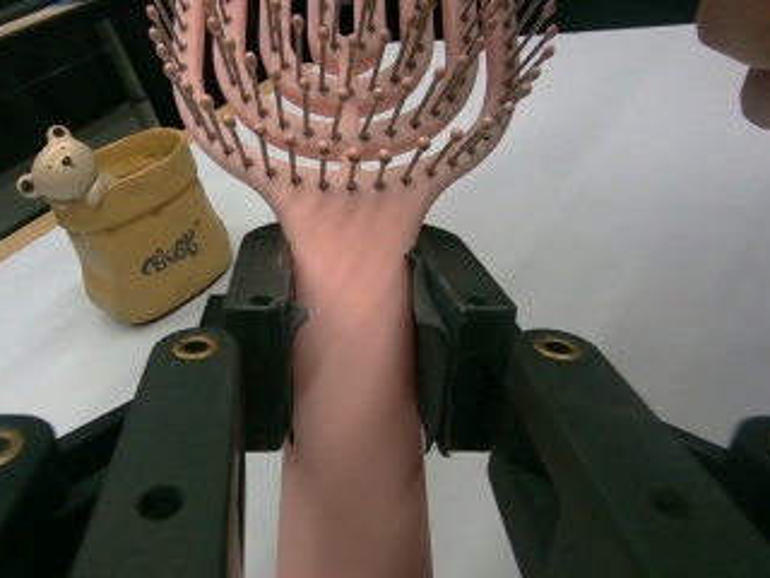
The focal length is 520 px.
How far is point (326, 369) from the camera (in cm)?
9.5
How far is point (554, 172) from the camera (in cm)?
29.8
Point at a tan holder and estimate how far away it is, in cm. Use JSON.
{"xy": [152, 244], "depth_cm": 25.9}
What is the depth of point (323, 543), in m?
0.090
